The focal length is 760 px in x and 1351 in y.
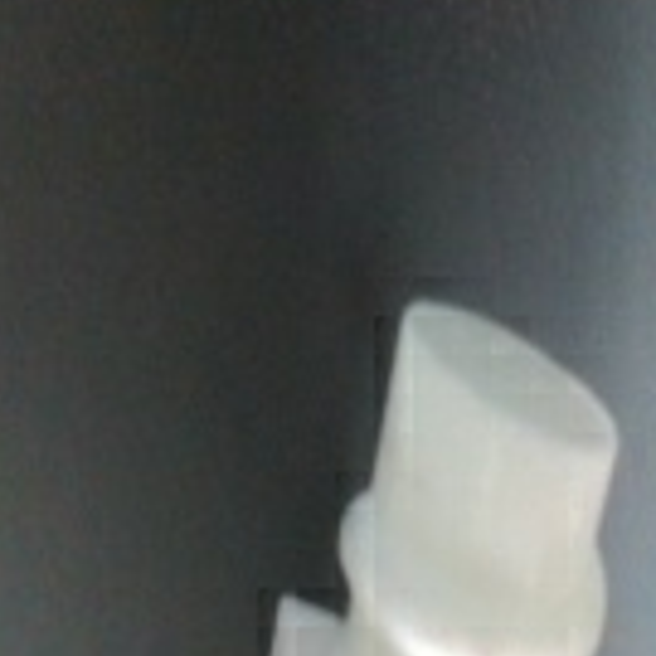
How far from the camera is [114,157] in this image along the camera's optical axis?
10.0cm

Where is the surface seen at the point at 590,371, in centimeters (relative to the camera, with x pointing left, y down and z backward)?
(-3.6, 0.3, -10.6)

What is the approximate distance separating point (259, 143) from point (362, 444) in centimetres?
2.7

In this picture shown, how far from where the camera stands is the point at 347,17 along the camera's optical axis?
0.098 meters

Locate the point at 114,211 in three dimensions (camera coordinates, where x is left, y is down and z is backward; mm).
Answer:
(28, -8, -101)

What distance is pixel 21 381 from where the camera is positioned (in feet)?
0.339

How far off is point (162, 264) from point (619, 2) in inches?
2.45

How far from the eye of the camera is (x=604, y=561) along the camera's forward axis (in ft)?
0.360

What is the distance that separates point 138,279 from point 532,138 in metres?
0.053

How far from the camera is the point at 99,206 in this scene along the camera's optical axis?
100 millimetres

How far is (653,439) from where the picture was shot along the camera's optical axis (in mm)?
108

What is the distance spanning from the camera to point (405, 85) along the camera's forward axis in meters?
0.100

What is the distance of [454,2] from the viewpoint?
0.098 meters

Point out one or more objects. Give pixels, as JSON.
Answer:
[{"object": "white leg", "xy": [464, 580]}]
